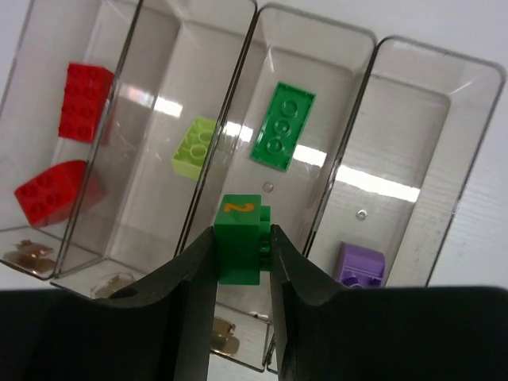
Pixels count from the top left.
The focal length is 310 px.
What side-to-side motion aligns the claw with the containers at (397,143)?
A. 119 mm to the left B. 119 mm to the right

B

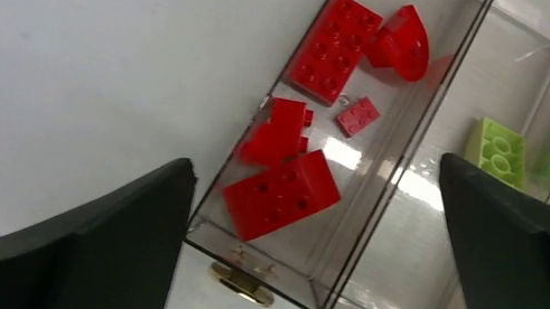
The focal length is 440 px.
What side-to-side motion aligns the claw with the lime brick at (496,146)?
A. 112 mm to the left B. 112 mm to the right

B

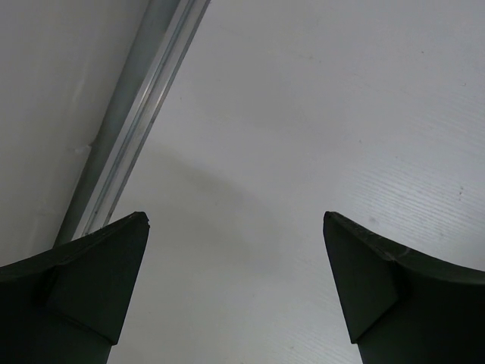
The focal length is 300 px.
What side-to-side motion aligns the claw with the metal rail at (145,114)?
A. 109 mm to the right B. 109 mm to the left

B

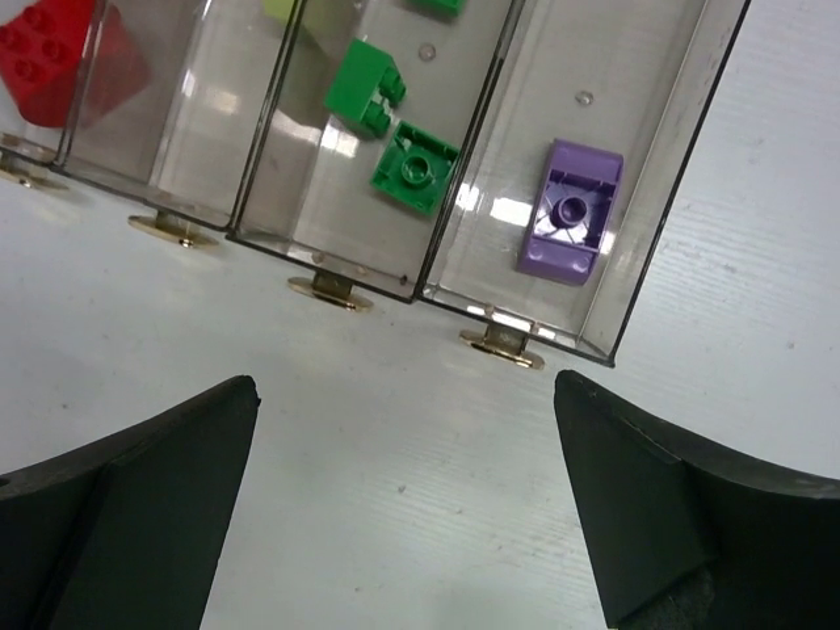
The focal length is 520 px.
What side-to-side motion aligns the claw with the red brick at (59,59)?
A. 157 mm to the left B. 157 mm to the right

A

